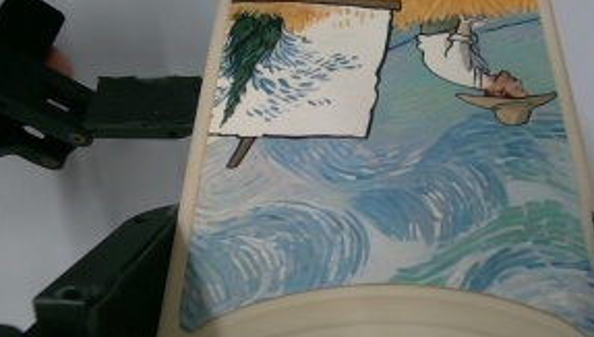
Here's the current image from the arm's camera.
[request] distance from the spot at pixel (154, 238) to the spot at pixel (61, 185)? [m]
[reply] distance from the spot at pixel (154, 238) to the spot at pixel (61, 185) is roughly 0.162 m
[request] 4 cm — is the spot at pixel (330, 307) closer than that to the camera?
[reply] nope
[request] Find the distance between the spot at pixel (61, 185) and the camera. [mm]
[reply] The spot at pixel (61, 185) is at a depth of 215 mm.
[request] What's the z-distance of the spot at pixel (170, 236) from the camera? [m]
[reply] The spot at pixel (170, 236) lies at roughly 0.081 m from the camera.
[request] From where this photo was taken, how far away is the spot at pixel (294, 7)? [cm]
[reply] The z-distance from the camera to the spot at pixel (294, 7) is 9.7 cm.
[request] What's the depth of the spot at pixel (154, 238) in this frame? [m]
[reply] The estimated depth of the spot at pixel (154, 238) from the camera is 0.077 m.
